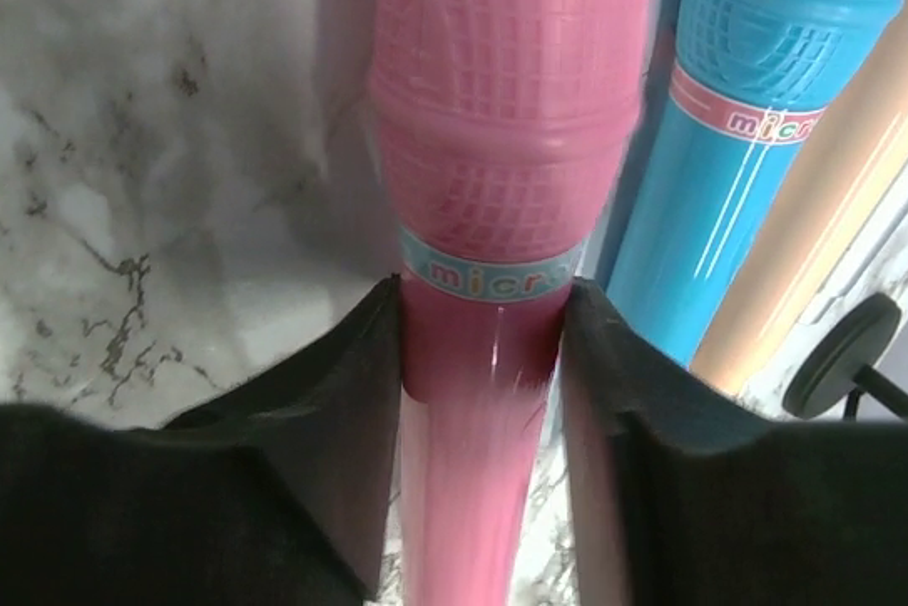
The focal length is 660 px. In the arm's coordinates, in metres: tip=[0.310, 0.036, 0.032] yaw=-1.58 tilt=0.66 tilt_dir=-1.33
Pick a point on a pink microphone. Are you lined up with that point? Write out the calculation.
Pink microphone: at (499, 138)
Going straight down, the gripper lands at: (447, 248)
Error right in the picture ≈ -0.011 m (measured parallel to the ground, though from here the point appears right of the landing spot)
Error up in the picture ≈ 0.059 m
Picture right, in the arm's axes = (cos(yaw), sin(yaw)) = (cos(-1.58), sin(-1.58)) = (-0.009, -1.000)
Picture up, in the arm's axes = (-sin(yaw), cos(yaw)) = (1.000, -0.009)
Move = error right × picture right + error up × picture up = -0.011 × (-0.009, -1.000) + 0.059 × (1.000, -0.009) = (0.059, 0.010) m
New position = tip + move = (0.310, 0.036) + (0.059, 0.010) = (0.369, 0.046) m
Length of the move = √(0.059² + 0.010²) = 0.060 m
Lined up (within 0.02 m)? 0.060 ≥ 0.02, so no
